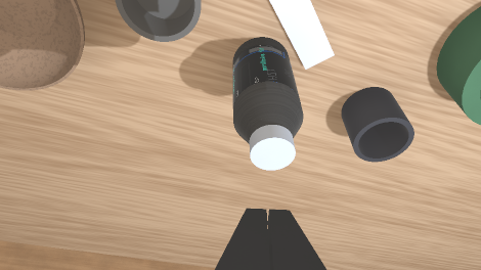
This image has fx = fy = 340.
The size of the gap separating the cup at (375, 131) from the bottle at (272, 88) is 2.8 inches.
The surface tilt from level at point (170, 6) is 0°.
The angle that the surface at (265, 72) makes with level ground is 90°.
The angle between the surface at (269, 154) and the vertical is 90°.
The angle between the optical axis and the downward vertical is 41°.
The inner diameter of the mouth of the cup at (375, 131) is 1.8 inches.
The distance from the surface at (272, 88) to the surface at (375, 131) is 6.7 inches.
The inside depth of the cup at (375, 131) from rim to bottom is 1.8 inches.
